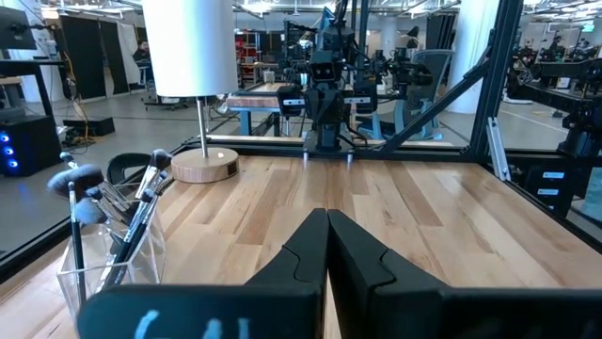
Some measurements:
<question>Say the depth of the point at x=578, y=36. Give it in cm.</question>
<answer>321.2</answer>
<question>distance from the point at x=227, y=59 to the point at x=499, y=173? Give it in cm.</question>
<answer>61.3</answer>
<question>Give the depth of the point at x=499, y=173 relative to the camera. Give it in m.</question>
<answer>0.651</answer>
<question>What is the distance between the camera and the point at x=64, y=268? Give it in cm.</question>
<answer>27.4</answer>
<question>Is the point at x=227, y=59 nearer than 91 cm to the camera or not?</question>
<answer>Yep.</answer>
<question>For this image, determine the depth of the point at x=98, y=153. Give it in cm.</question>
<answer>329.7</answer>
